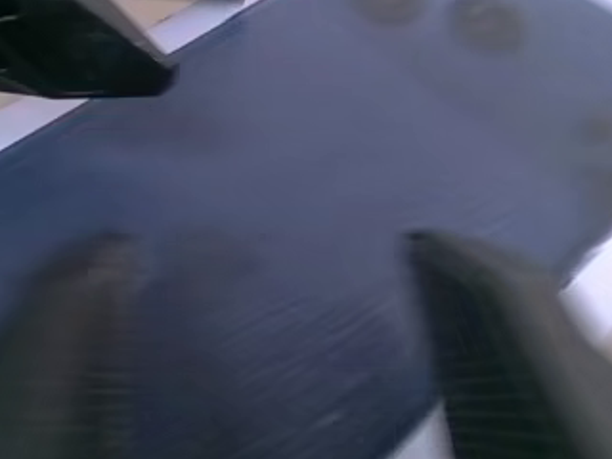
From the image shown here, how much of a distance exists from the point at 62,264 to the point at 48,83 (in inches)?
1.86

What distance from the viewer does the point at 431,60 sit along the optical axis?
14.8 centimetres

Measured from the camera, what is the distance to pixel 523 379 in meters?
0.073

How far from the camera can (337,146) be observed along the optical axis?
0.129 metres

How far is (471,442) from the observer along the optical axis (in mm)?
81

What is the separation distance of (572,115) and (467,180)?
0.030 m

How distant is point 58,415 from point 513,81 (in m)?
0.112

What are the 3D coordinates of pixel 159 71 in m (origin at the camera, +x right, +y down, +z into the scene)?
(-0.024, -0.026, 0.120)

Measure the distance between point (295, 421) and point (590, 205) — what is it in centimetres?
6.5

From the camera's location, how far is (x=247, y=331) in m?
0.104

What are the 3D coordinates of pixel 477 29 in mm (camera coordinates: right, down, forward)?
(34, -40, 156)

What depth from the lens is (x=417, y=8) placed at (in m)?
0.159

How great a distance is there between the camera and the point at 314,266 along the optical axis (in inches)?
4.42

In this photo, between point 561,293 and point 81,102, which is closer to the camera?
point 561,293

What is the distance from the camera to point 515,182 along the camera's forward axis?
13.0 cm

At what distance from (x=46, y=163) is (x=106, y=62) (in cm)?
2.0

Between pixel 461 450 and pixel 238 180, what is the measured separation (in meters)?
0.055

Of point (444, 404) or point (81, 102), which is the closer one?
point (444, 404)

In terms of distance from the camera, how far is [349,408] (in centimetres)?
10.0

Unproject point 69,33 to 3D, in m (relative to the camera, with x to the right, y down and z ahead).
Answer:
(-0.035, -0.029, 0.108)
